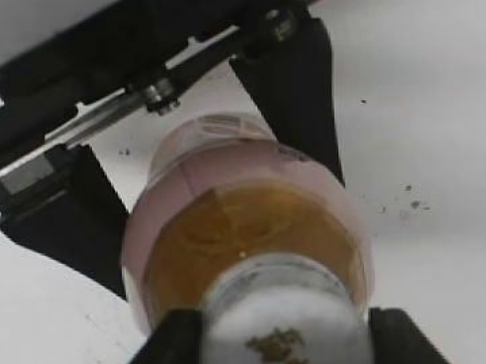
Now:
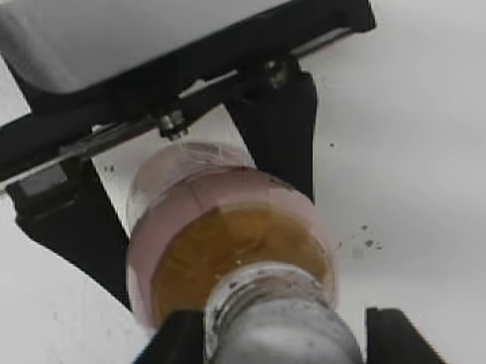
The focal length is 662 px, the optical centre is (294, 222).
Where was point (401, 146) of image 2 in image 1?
[440, 94]
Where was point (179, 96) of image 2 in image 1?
[167, 63]
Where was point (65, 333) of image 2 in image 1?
[98, 331]
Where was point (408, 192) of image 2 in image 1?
[452, 145]
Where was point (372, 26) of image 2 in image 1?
out of view
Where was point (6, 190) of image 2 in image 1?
out of view
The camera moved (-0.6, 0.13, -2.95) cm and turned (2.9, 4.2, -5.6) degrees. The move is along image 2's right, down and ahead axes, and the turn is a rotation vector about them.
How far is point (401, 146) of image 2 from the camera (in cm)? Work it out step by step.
Match in image 1: (440, 94)
Lens distortion: small
Without the rotation = (440, 94) rotated by (-2.9, -4.2, 5.6) degrees = (399, 142)
Disparity in y = 142 - 146 = -4 px, too small to triangulate
Depth ≈ 36.3 cm
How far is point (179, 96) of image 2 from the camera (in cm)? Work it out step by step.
Match in image 1: (167, 63)
Lens distortion: small
Without the rotation = (167, 63) rotated by (-2.9, -4.2, 5.6) degrees = (132, 82)
Disparity in x = 132 - 179 = -47 px
Pixels from centre = 132 - 294 = -162 px
Depth = (focal length * move right - pixels from centre * move ahead) / disparity = (662 * (-0.6) - (-162) * (-2.95)) / (-47) = (-397.2 - 477.9) / (-47) = -875.1 / (-47) = 18.6 cm
